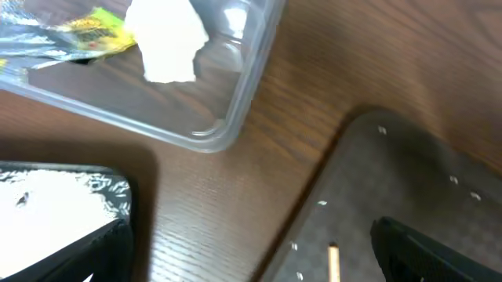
Which way is the white napkin at pixel (162, 20) from the fingertips, left or right, and how far, in m? Tell me briefly. Estimate: 0.079 meters left.
Figure out if the end effector must move up or down in its own image frame to point at the white napkin at pixel (162, 20). Tell me briefly. In the picture, up.
Let me know the depth of the white napkin at pixel (162, 20). In m, please. Tell me briefly. 0.221 meters from the camera.
